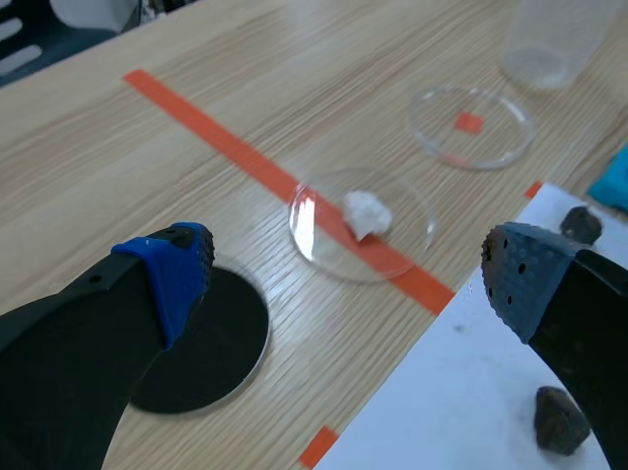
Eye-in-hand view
1. how much farther is the surface at 330,248 compared to the surface at 208,409
I need it in centimetres. Return JSON.
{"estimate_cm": 5.4}
2. the depth at the surface at 334,358? I need it in centimetres. Return JSON.
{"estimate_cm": 20.2}
3. What's the camera depth reading for the surface at 455,129? I need it in centimetres. Return JSON.
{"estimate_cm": 30.5}
4. Which lies at a shorter distance from the camera: the surface at 235,20 or the surface at 590,24? Return JSON.
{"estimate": "surface at 590,24"}
5. Depth to the surface at 401,80, please. I need it in centimetres. Return JSON.
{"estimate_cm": 34.1}
6. Taking depth into account, what's the distance between the surface at 208,409 and the surface at 235,20? I need it in centimetres. Return JSON.
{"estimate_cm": 36.5}
